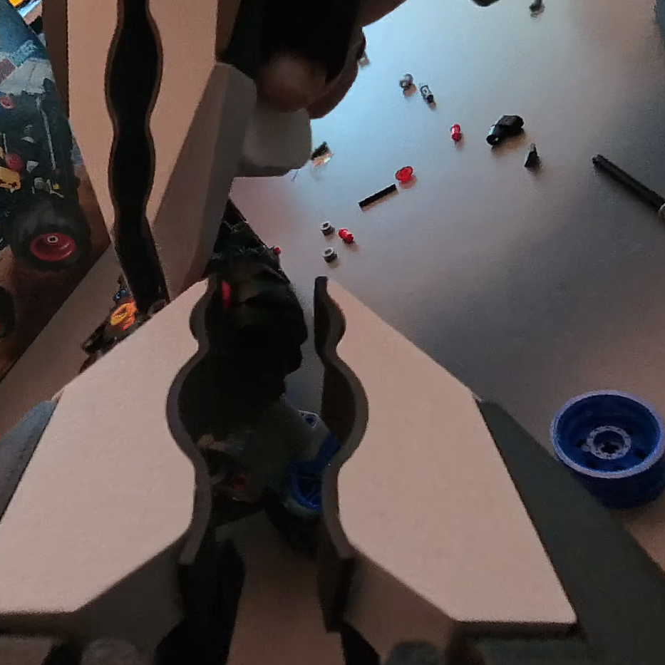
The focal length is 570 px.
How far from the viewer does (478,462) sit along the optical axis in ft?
0.279

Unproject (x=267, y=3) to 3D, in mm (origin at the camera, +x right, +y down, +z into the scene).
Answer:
(-19, -87, 155)

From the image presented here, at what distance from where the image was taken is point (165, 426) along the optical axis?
86mm

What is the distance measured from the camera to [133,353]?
0.334ft

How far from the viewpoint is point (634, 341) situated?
0.728ft

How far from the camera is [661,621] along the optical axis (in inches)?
2.61

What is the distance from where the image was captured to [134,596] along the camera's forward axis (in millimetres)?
63

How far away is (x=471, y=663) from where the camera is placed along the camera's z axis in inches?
2.45

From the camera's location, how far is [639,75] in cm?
32.0

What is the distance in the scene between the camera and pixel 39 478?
0.075m
